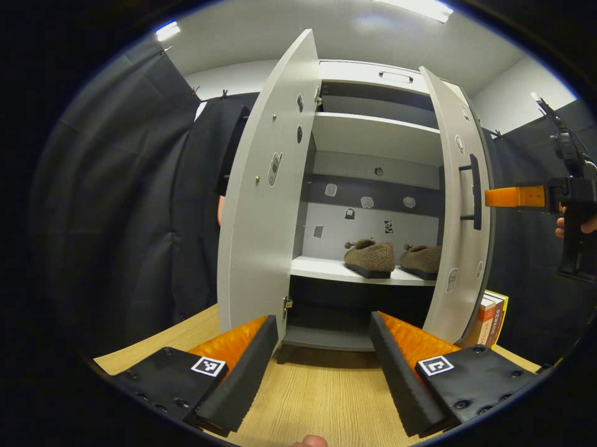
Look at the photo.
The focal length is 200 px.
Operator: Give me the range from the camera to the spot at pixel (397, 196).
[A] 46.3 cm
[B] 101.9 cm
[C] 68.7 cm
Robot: [C]
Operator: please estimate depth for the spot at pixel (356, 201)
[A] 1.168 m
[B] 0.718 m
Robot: [B]
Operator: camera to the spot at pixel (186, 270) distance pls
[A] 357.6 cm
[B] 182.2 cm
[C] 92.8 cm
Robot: [C]
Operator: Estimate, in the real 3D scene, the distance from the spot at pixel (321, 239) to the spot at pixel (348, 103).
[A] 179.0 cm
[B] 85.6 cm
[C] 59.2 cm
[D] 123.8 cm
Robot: [C]
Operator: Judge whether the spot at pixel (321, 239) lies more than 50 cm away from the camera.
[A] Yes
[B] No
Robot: [A]
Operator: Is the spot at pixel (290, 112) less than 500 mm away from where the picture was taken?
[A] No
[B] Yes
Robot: [B]
